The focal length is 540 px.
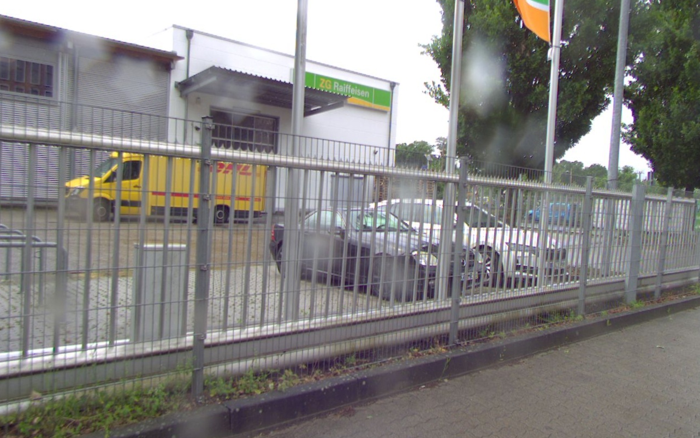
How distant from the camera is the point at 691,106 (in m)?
19.8

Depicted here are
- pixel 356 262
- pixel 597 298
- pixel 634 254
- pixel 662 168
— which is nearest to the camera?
pixel 356 262

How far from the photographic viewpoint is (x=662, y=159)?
832 inches

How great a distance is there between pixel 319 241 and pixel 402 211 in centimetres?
70

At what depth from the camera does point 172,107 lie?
24116mm

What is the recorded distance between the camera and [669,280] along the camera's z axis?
9046 millimetres

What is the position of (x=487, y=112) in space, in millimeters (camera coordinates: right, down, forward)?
(2906, -2169, 11648)

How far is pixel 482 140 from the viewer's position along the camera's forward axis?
39.6ft

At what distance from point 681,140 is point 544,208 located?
1737 cm

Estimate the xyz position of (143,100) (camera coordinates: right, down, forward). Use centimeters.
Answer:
(-904, -495, 2333)

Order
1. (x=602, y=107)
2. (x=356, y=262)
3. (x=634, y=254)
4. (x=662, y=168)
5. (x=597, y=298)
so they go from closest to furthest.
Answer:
(x=356, y=262)
(x=597, y=298)
(x=634, y=254)
(x=602, y=107)
(x=662, y=168)

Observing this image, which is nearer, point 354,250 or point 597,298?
point 354,250

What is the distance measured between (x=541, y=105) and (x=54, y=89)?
1859cm

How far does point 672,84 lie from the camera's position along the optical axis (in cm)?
2042

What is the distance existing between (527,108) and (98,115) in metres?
17.6

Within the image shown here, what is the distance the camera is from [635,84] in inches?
842

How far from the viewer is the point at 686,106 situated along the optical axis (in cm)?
1989

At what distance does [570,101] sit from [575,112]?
0.22 metres

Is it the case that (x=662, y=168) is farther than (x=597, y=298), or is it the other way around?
(x=662, y=168)

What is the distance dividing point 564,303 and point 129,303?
5.21 meters

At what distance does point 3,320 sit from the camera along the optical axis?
5326 mm

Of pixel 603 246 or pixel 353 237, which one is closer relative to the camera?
pixel 353 237

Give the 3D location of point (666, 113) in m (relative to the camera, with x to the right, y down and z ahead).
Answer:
(11.76, -3.78, 20.64)
